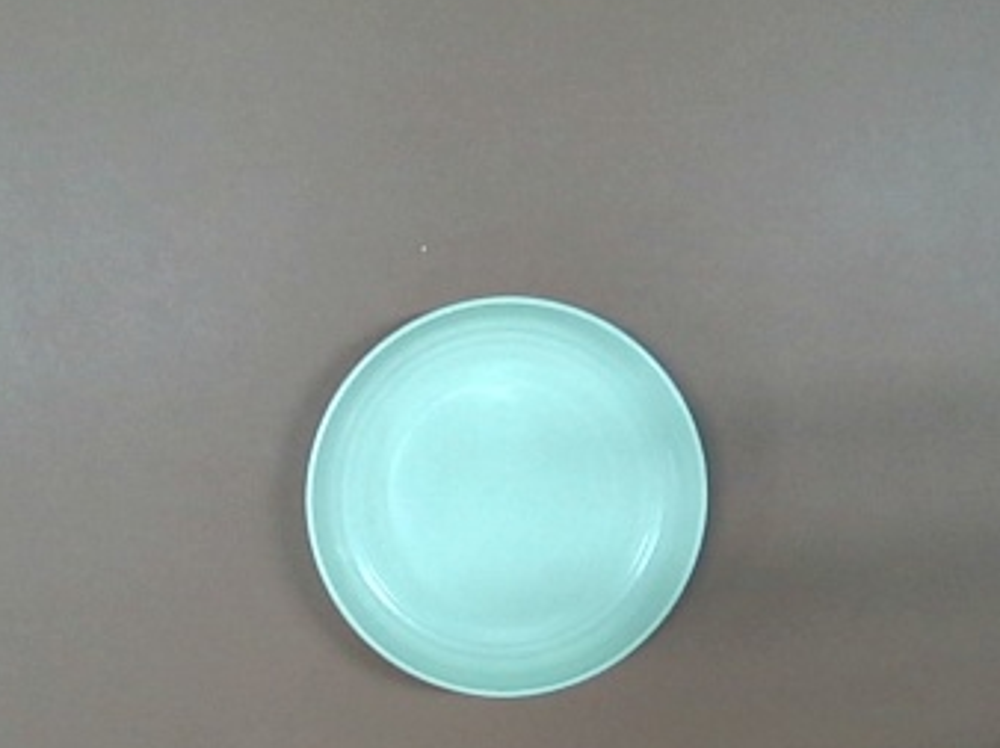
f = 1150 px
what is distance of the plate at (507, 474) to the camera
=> 54.6 centimeters
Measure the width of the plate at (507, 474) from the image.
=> 18.7 centimeters
